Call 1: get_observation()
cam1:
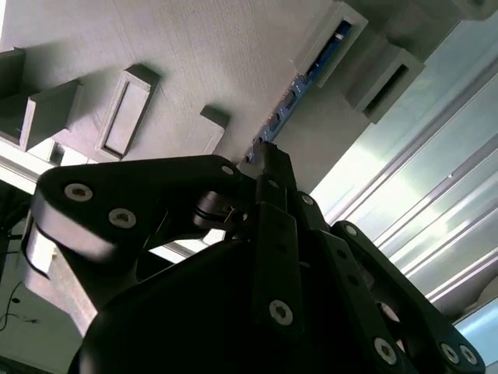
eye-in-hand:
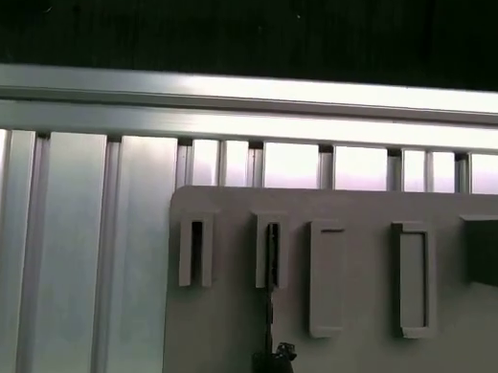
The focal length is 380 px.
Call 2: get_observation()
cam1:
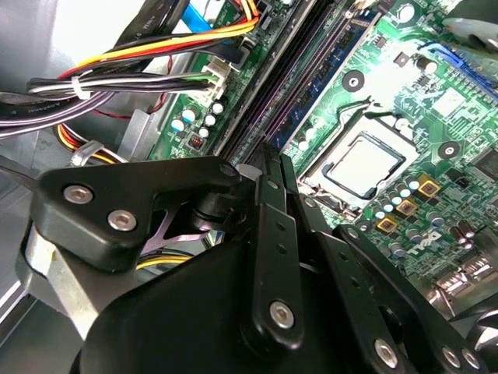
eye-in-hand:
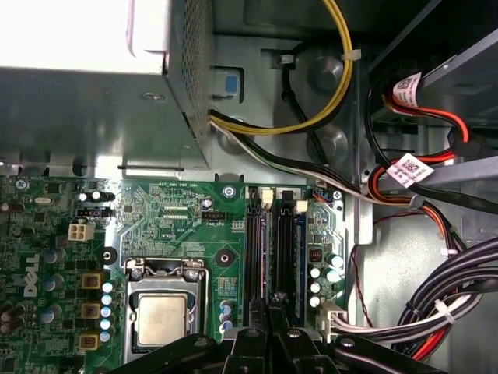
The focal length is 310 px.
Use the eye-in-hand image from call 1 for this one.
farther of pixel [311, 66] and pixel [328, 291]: Pixel [311, 66]
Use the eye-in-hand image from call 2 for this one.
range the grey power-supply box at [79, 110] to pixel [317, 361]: 9.8 centimeters
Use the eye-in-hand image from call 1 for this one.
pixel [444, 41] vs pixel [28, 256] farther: Pixel [444, 41]
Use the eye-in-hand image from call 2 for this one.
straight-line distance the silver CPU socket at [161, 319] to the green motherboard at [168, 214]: 6.5 centimeters
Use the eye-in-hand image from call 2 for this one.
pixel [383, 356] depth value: 9.2 centimeters
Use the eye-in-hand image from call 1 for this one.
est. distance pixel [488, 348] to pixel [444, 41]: 109.5 centimeters
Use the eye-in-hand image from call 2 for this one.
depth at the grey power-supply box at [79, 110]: 8.8 centimeters
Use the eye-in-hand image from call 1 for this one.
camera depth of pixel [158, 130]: 20.9 centimeters
